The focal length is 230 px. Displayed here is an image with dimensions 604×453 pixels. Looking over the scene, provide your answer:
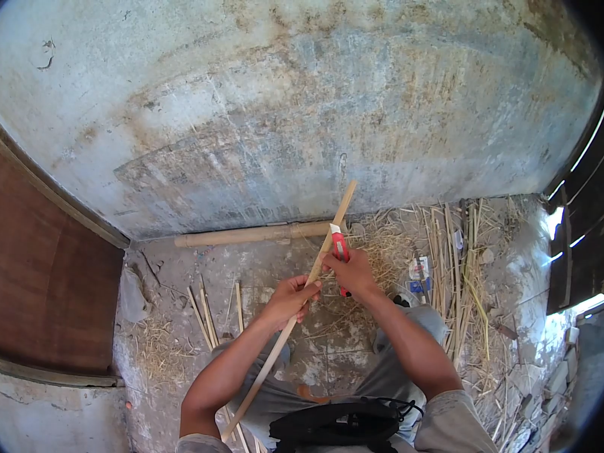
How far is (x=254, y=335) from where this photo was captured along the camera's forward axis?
1.245 ft

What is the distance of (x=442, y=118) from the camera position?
1.919ft

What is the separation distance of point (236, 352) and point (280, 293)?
141mm

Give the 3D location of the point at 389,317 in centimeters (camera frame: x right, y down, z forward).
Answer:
(15.9, 16.0, 37.4)

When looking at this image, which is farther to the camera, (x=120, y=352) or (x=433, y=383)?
(x=120, y=352)

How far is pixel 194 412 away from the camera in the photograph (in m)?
0.283

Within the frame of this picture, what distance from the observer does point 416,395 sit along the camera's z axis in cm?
36.1

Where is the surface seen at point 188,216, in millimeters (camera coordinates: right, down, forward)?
(-519, -48, 976)

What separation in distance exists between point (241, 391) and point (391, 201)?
915 millimetres

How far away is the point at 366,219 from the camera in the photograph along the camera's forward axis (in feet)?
3.361

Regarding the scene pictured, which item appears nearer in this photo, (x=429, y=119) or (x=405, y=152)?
(x=429, y=119)

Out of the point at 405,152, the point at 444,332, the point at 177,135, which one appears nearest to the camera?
the point at 444,332

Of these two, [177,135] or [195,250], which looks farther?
[195,250]

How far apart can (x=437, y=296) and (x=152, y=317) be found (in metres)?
1.317

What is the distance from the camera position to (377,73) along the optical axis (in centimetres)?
47.3

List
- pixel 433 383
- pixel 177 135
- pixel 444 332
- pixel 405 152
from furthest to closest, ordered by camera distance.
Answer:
pixel 405 152 > pixel 177 135 > pixel 444 332 > pixel 433 383

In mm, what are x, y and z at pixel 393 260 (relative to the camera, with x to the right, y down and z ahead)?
(383, 142, 919)

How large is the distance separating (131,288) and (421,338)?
1258mm

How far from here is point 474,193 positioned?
94.2 cm

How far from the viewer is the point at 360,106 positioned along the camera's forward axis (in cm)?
57.2

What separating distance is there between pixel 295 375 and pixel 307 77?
98.4cm

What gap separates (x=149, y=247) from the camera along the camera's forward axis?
112.6 centimetres

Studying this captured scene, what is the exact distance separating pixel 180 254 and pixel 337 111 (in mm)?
980
